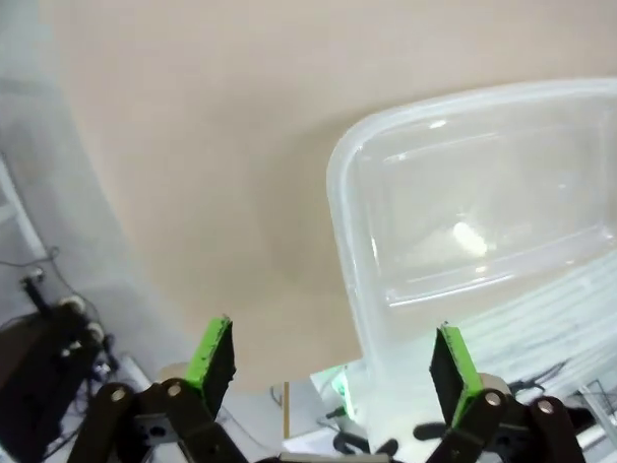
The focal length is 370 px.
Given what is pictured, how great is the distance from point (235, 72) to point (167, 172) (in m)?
0.087

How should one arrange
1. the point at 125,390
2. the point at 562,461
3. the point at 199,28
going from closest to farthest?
the point at 562,461
the point at 125,390
the point at 199,28

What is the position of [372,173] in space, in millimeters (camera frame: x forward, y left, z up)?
(274, -48, 44)

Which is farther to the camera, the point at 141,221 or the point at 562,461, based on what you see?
the point at 141,221

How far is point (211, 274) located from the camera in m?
0.285

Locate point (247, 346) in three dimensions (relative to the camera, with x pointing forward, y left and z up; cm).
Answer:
(31.1, 5.4, -10.1)

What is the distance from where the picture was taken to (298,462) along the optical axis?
0.076m

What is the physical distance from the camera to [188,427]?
8.4cm

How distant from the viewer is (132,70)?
22.7 cm

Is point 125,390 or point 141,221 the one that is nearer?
point 125,390

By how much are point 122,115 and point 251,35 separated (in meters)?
0.109

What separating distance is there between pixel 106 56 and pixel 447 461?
0.965ft

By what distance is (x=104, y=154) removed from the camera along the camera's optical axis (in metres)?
0.239

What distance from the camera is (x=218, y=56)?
0.777ft

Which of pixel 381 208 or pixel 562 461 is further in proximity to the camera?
pixel 381 208

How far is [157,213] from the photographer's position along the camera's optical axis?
26.1cm

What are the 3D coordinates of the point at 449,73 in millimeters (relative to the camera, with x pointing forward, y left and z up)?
(260, -112, 126)

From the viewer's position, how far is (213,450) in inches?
3.08

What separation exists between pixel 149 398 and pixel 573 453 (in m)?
0.121

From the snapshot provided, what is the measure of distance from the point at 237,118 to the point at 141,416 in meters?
0.214

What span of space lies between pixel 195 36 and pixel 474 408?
266 millimetres

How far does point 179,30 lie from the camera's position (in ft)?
0.733

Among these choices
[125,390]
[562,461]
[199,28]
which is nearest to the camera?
[562,461]
